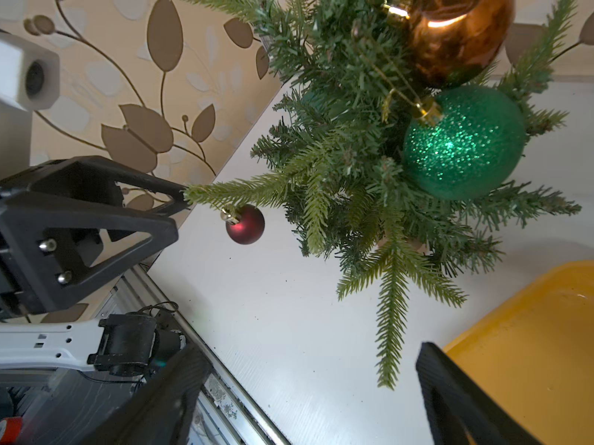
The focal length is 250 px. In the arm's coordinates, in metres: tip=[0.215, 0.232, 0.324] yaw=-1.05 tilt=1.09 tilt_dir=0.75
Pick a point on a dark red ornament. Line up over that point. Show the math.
Dark red ornament: pixel (244, 237)
Going straight down, the gripper lands at: (397, 384)
Offset right in the picture ≈ -0.052 m
Offset up in the picture ≈ 0.072 m
Picture right, in the arm's axes = (cos(yaw), sin(yaw)) = (cos(-1.05), sin(-1.05)) = (0.498, -0.867)
Picture up, in the arm's axes = (-sin(yaw), cos(yaw)) = (0.867, 0.498)
Move = offset right · picture right + offset up · picture up = -0.052 · (0.498, -0.867) + 0.072 · (0.867, 0.498) = (0.037, 0.081) m
Target = tip + move = (0.215, 0.232) + (0.037, 0.081) = (0.252, 0.313) m
Distance to move = √(0.037² + 0.081²) = 0.089 m
Lined up before moving (within 0.02 m)? 0.089 ≥ 0.02, so no
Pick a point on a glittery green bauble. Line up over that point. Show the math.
Glittery green bauble: pixel (462, 156)
Going straight down, the gripper lands at: (397, 384)
Offset right in the picture ≈ 0.079 m
Offset up in the picture ≈ 0.081 m
Picture right, in the arm's axes = (cos(yaw), sin(yaw)) = (cos(-1.05), sin(-1.05)) = (0.498, -0.867)
Picture up, in the arm's axes = (-sin(yaw), cos(yaw)) = (0.867, 0.498)
Move = offset right · picture right + offset up · picture up = 0.079 · (0.498, -0.867) + 0.081 · (0.867, 0.498) = (0.110, -0.028) m
Target = tip + move = (0.215, 0.232) + (0.110, -0.028) = (0.325, 0.204) m
Distance to move = √(0.110² + (-0.028)²) = 0.114 m
Lined up before moving (within 0.02 m)? 0.114 ≥ 0.02, so no
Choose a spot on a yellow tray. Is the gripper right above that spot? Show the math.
Yellow tray: pixel (558, 354)
Going straight down, the gripper lands at: (397, 384)
Offset right in the picture ≈ 0.186 m
Offset up in the picture ≈ 0.026 m
Picture right, in the arm's axes = (cos(yaw), sin(yaw)) = (cos(-1.05), sin(-1.05)) = (0.498, -0.867)
Picture up, in the arm's axes = (-sin(yaw), cos(yaw)) = (0.867, 0.498)
Move = offset right · picture right + offset up · picture up = 0.186 · (0.498, -0.867) + 0.026 · (0.867, 0.498) = (0.115, -0.148) m
Target = tip + move = (0.215, 0.232) + (0.115, -0.148) = (0.330, 0.084) m
Distance to move = √(0.115² + (-0.148)²) = 0.187 m
Lined up (within 0.02 m)? 0.187 ≥ 0.02, so no
